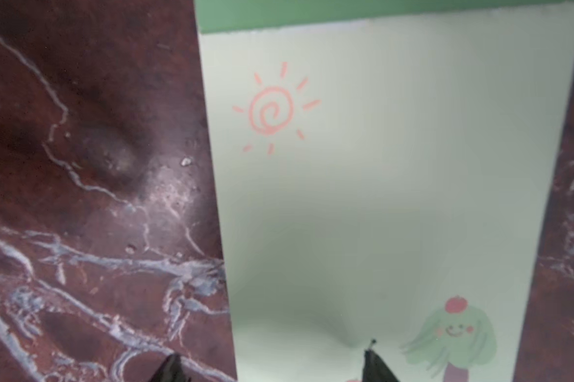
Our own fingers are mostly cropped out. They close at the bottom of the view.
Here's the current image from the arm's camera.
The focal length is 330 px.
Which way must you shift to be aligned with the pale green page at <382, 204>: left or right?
Right for the pale green page at <382, 204>.
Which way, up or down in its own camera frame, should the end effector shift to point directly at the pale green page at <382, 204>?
It's up.
